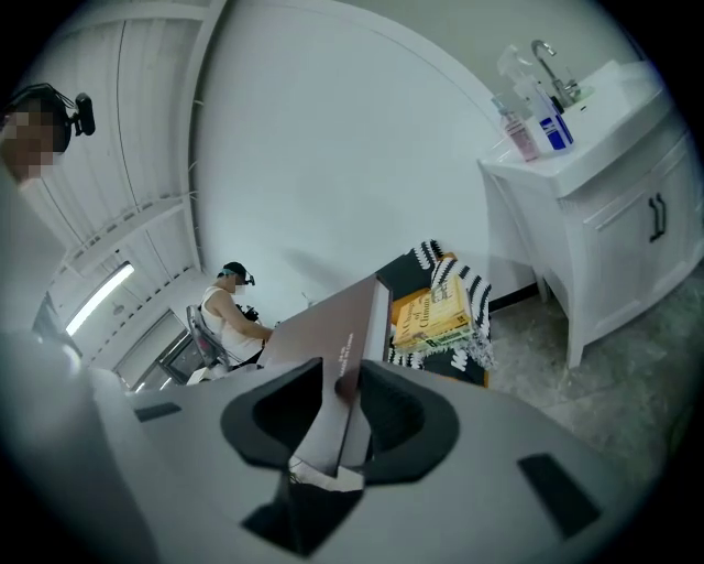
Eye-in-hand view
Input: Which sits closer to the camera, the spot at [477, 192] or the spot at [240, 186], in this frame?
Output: The spot at [477, 192]
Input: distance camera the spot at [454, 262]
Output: About 63.7 centimeters
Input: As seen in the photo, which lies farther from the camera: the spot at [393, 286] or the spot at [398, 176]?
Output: The spot at [393, 286]
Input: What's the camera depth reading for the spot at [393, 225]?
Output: About 82.5 centimeters
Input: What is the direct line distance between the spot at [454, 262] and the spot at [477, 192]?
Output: About 32.7 centimeters
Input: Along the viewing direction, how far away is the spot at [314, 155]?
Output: About 76.9 centimeters
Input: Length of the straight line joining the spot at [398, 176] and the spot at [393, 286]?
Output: About 57.6 centimeters
